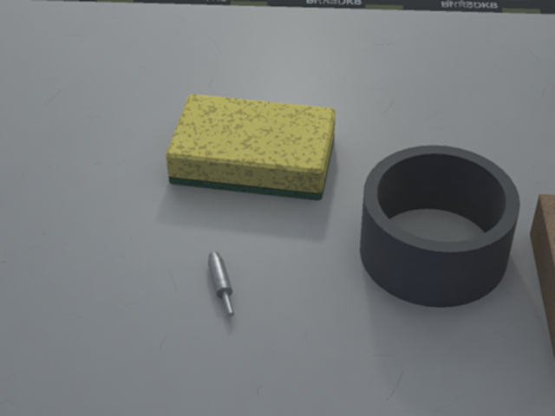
How far is the plug at pixel [220, 280] from me, looking through this camera? -> 58.8 centimetres
camera to the sponge at pixel [252, 146] distance pls -> 64.9 centimetres
Which one is farther, camera-wise: pixel [29, 390] or pixel [385, 47]? -> Pixel [385, 47]
farther from camera: pixel [492, 172] than pixel [427, 126]? (Y/N) -> N
Depth of pixel [357, 250] from the viewer? -> 61.8 centimetres
What is the depth value of pixel [284, 188]? -> 64.7 centimetres
